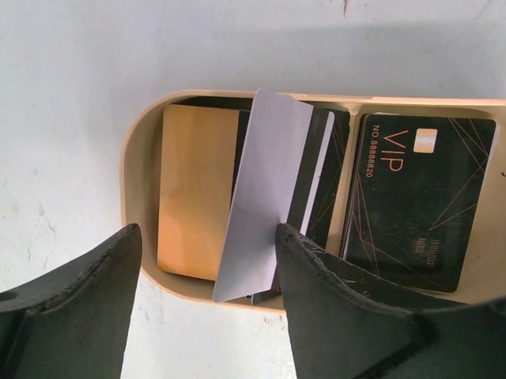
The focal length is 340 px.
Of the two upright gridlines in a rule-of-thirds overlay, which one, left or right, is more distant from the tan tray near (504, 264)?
Left.

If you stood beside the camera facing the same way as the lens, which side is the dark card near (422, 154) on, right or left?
Right.

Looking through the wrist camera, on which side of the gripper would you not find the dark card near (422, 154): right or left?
Left.

